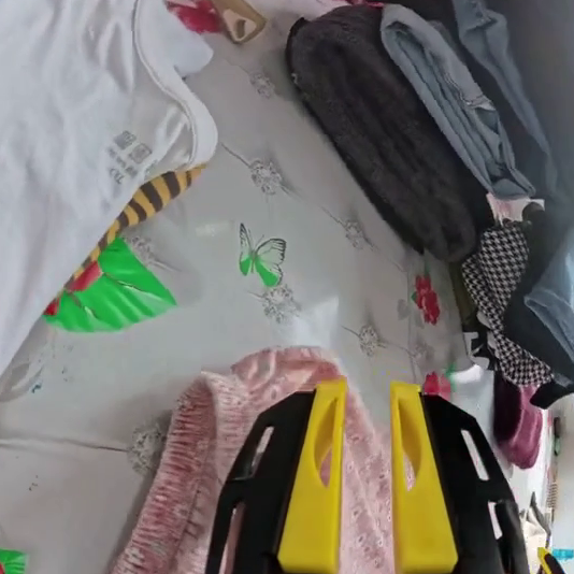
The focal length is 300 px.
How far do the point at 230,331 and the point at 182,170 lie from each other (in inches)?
5.31

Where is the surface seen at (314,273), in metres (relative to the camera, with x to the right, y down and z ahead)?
(0.030, -0.016, 0.347)

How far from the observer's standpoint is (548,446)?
57.35 inches

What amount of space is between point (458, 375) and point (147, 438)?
58.3cm

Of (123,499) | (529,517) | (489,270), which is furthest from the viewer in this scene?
(529,517)

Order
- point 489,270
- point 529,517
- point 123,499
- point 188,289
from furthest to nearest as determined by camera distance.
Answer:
point 529,517 > point 489,270 > point 188,289 > point 123,499

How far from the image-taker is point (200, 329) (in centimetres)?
25.0

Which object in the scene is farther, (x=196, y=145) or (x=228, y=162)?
(x=228, y=162)

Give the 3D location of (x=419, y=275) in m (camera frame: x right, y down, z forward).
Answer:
(0.233, -0.029, 0.513)

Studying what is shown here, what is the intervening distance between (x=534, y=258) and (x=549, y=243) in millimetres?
40

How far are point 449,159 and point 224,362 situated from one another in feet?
1.394

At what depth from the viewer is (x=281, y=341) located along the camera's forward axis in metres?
0.296

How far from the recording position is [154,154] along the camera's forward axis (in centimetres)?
17.0

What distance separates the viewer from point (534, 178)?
40.1cm

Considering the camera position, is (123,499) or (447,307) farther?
(447,307)

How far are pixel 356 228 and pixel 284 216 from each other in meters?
0.125

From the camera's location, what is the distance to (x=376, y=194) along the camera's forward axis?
469 mm

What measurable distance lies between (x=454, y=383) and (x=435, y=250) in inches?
10.66

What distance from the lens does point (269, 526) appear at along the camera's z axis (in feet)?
0.189

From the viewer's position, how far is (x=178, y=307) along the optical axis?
24.4 cm

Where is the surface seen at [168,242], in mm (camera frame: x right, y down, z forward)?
(-98, -40, 252)

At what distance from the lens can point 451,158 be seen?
41.2 cm

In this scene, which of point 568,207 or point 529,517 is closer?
point 568,207
